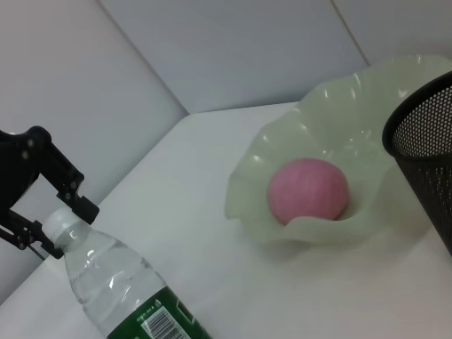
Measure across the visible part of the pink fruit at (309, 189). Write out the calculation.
True span ≈ 6.4 cm
Edges: (267, 193), (347, 186)
Span in the image = sqrt((347 - 267)^2 + (193 - 186)^2) = 80 px
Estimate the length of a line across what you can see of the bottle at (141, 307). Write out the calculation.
True span ≈ 5.6 cm
Edges: (107, 338), (166, 286)
Span in the image = sqrt((166 - 107)^2 + (338 - 286)^2) = 79 px
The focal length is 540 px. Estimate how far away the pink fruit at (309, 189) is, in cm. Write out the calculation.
Distance = focal length * true span / span in the image = 540 * 6.4 / 80 = 43.2 cm
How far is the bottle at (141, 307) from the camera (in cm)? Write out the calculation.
Distance = focal length * true span / span in the image = 540 * 5.6 / 79 = 38.3 cm
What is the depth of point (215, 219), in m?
0.596
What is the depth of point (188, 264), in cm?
56.4
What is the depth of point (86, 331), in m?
0.602
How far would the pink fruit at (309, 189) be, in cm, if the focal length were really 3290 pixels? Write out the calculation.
Distance = focal length * true span / span in the image = 3290 * 6.4 / 80 = 263.2 cm
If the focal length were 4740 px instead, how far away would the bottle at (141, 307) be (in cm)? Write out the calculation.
Distance = focal length * true span / span in the image = 4740 * 5.6 / 79 = 336.0 cm
